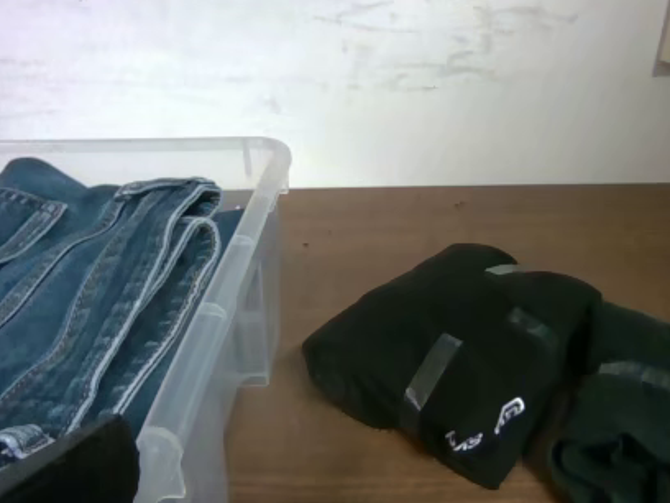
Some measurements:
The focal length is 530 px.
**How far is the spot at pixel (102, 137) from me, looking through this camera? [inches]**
24.1 in

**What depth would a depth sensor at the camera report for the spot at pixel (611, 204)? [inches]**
22.2 in

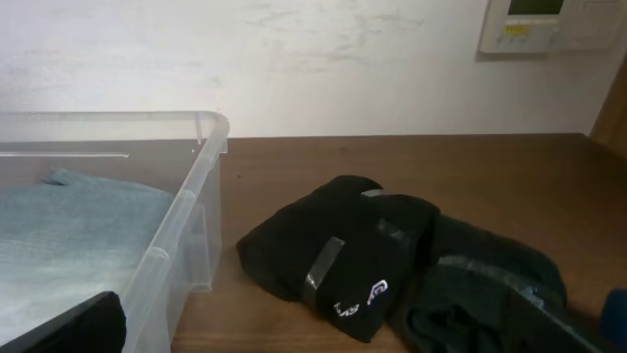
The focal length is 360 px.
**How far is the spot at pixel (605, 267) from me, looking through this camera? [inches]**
14.5 in

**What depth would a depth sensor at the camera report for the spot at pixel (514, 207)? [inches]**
18.1 in

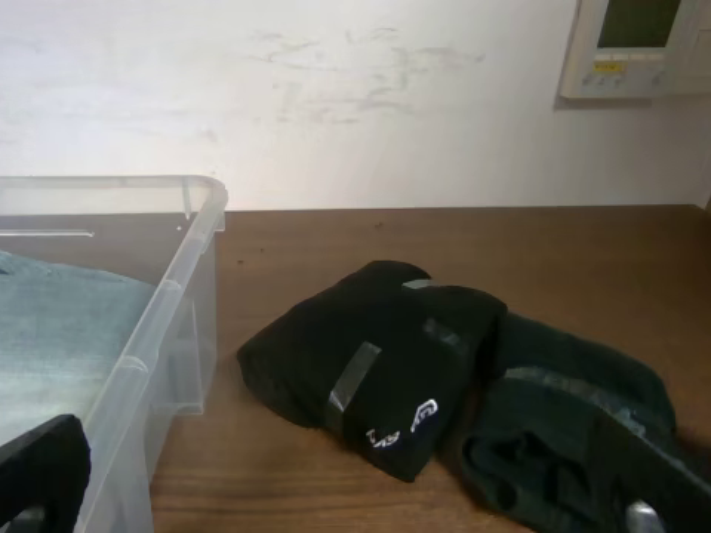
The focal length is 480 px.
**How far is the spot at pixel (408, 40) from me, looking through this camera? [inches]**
21.2 in

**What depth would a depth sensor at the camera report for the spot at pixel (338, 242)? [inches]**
21.7 in

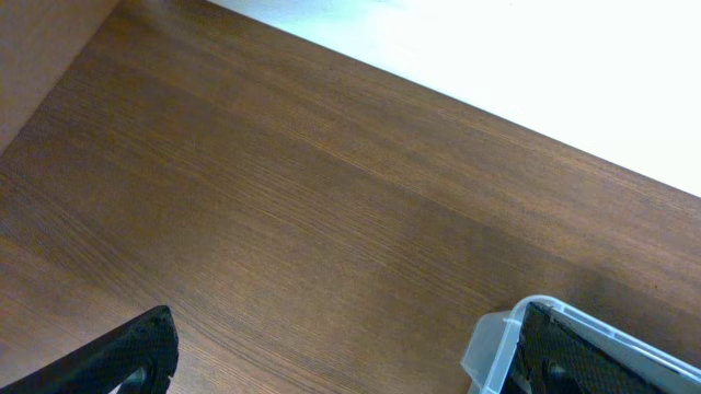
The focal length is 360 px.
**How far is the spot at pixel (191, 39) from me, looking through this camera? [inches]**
20.5 in

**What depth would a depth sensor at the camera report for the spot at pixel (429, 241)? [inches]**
17.3 in

